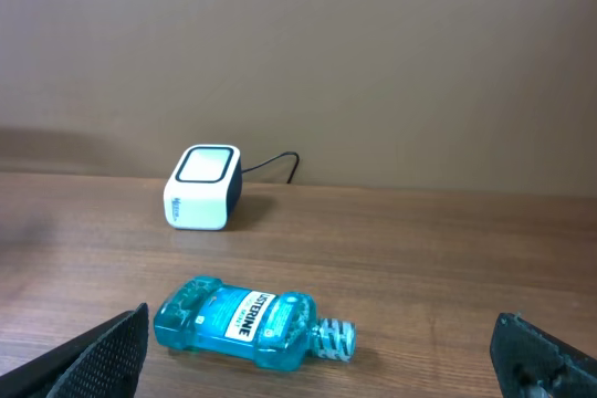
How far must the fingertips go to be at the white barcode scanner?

422 mm

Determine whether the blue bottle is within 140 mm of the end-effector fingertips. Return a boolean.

false

